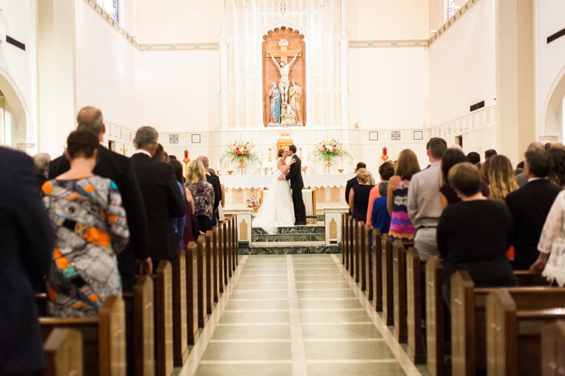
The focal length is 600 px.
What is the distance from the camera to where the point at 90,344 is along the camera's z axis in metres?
2.89

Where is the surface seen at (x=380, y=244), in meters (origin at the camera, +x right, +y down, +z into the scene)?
(1.07, 0.61, 6.54)

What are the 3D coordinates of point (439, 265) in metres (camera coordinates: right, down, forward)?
(1.10, 0.54, 4.18)

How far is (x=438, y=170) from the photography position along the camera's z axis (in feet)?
16.9

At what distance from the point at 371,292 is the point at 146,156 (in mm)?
3841

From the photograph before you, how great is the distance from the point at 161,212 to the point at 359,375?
201 centimetres

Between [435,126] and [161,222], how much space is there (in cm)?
1596

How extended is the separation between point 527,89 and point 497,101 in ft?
2.13

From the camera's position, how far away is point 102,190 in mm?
3180

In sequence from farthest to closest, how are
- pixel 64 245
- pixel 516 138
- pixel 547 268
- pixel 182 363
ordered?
1. pixel 516 138
2. pixel 182 363
3. pixel 547 268
4. pixel 64 245

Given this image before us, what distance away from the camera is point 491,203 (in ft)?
12.8

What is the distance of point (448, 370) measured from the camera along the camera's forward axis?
4.58 meters

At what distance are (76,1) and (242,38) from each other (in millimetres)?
6476

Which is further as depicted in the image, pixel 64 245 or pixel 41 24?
pixel 41 24

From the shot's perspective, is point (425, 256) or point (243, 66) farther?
point (243, 66)

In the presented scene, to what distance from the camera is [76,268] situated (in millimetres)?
3123

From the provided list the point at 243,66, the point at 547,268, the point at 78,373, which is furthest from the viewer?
the point at 243,66

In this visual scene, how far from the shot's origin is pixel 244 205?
18.3 metres

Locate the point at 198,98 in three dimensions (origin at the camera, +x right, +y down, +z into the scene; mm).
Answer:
(-2803, -2991, 20016)

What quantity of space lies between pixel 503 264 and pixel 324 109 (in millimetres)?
16056

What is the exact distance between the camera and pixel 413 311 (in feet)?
16.1

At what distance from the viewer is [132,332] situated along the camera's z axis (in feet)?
11.9

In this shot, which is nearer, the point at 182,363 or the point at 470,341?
the point at 470,341
